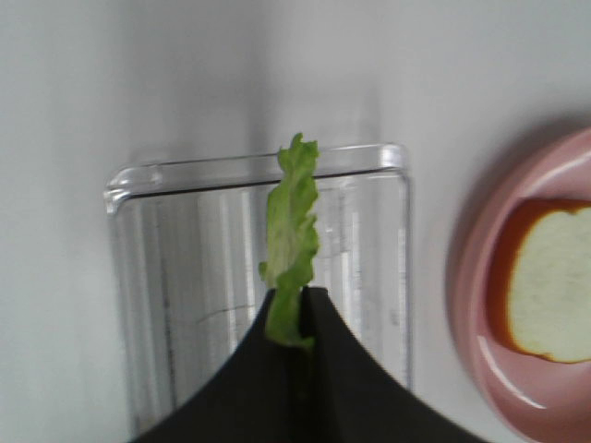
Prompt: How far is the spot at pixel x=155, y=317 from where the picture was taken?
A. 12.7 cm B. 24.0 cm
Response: B

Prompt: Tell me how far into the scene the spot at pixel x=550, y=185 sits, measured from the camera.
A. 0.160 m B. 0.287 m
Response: B

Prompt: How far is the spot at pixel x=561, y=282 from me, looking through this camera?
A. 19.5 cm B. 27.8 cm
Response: B

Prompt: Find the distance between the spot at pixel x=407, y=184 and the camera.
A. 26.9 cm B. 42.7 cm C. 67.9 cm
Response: A

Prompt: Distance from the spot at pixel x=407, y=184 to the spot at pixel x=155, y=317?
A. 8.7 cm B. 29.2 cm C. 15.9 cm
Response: C

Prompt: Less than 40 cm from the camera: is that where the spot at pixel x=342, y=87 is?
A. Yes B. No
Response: A

